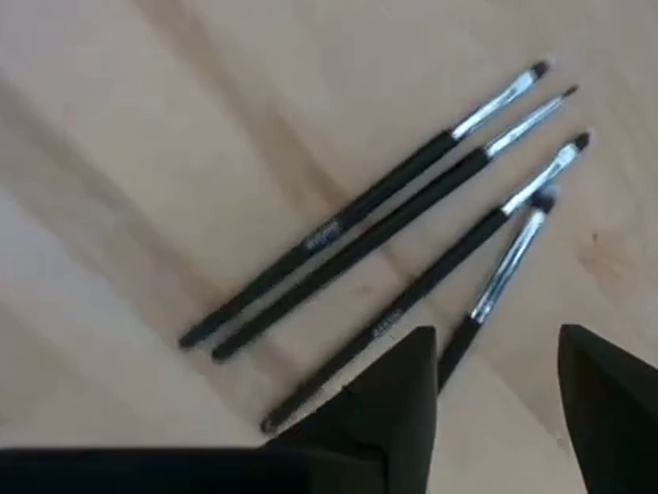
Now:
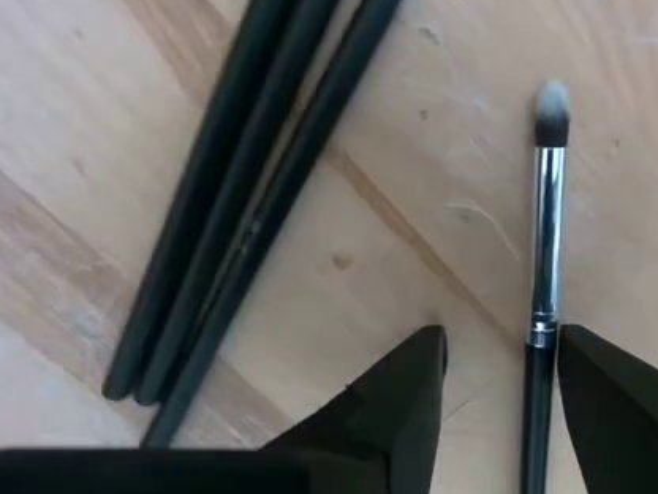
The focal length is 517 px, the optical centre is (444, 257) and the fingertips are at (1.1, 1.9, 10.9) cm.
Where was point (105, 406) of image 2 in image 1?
[180, 356]
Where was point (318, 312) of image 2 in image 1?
[340, 312]
